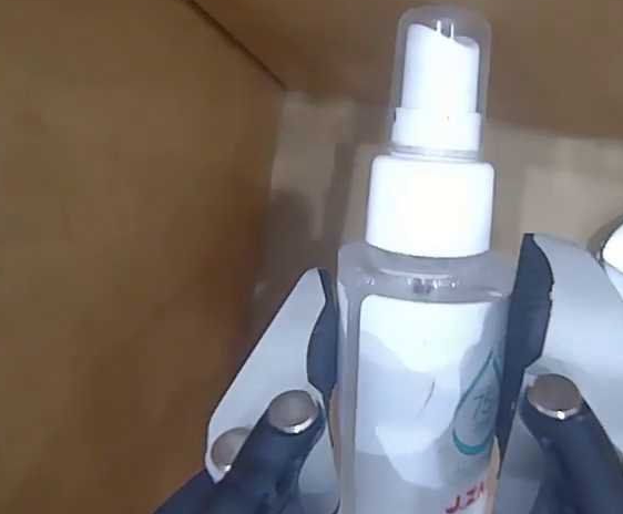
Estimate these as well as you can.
* **point (428, 91) depth (cm):** 10.1
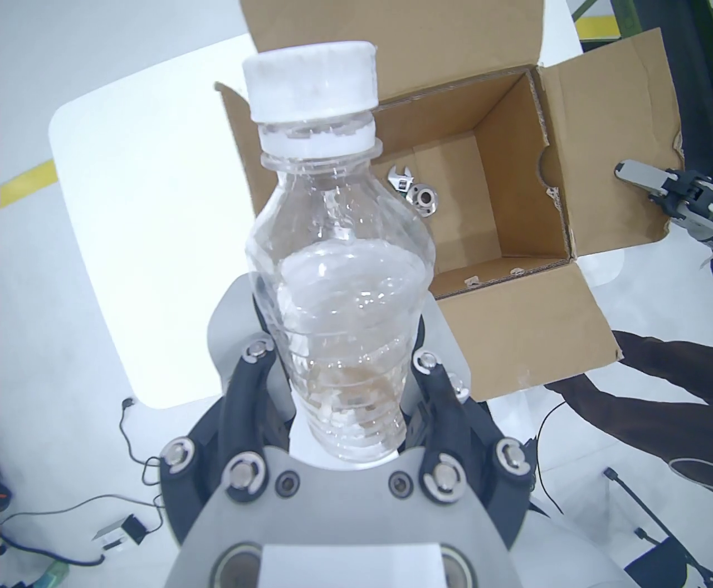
* **the floor at (112, 518) depth (cm):** 119.5
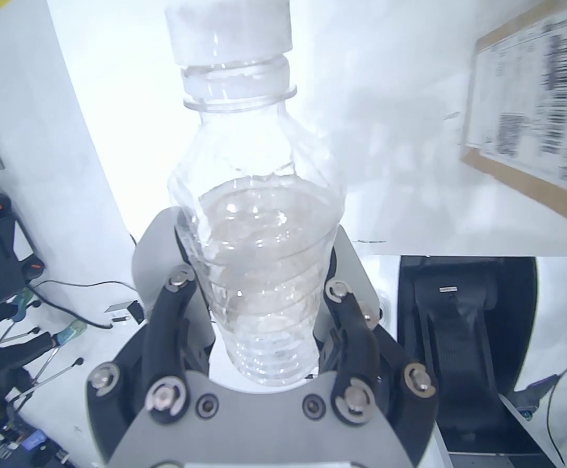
* **point (436, 183) depth (cm):** 26.4
